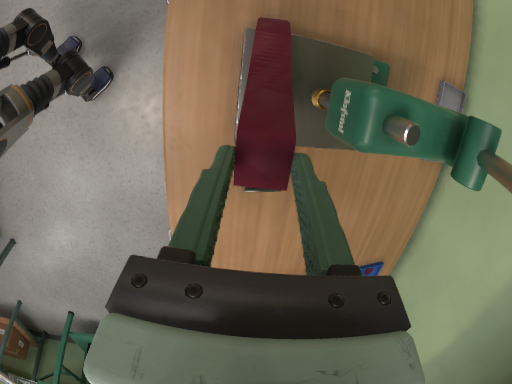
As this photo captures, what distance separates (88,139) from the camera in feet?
3.430

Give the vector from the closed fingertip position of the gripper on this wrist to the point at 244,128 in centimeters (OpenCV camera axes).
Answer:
(-1.3, -2.0, -0.9)

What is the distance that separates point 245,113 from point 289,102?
0.039 meters

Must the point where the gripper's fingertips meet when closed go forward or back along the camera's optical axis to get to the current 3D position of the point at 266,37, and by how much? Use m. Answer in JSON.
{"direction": "forward", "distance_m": 0.056}

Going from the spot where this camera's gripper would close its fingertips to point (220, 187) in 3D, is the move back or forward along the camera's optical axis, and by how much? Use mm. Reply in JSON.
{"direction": "back", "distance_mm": 50}

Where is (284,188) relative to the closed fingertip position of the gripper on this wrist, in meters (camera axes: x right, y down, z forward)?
(0.016, 0.020, 0.010)

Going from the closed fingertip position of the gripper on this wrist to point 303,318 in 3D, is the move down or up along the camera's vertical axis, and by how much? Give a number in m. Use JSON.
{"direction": "down", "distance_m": 0.053}

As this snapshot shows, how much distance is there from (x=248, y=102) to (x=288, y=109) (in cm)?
3.1

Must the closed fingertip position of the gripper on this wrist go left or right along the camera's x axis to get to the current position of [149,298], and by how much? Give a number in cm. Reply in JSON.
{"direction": "left", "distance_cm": 3.2}

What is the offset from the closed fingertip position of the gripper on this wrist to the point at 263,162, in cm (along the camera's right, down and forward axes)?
(0.0, 0.2, -0.1)

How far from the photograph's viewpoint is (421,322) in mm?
568

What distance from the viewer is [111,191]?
122.1cm

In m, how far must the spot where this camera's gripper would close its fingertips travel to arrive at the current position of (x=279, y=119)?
0.032

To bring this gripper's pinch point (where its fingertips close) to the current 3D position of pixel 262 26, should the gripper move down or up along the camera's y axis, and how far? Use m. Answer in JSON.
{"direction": "up", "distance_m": 0.168}

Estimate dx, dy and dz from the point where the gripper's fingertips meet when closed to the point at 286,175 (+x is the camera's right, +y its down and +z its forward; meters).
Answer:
(0.016, 0.011, 0.004)

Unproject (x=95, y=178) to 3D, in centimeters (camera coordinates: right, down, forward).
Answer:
(-91.1, -7.7, 115.8)

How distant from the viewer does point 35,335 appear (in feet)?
5.435

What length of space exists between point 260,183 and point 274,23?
0.208 m

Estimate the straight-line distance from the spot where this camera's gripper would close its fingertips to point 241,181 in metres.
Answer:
0.023

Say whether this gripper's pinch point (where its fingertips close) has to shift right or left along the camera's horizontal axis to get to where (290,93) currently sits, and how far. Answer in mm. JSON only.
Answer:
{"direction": "right", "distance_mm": 23}
